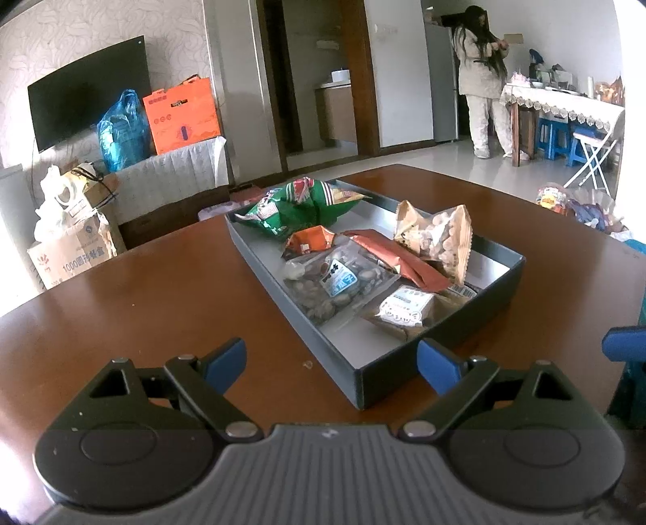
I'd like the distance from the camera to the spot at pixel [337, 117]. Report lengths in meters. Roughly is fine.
3.17m.
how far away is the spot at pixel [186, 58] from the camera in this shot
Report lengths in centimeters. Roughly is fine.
156cm.
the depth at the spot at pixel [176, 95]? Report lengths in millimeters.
1318mm.
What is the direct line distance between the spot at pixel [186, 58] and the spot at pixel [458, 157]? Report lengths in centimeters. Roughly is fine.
256cm.
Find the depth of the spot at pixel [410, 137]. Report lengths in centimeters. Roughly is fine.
294cm.
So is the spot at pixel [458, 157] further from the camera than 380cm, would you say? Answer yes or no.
No.
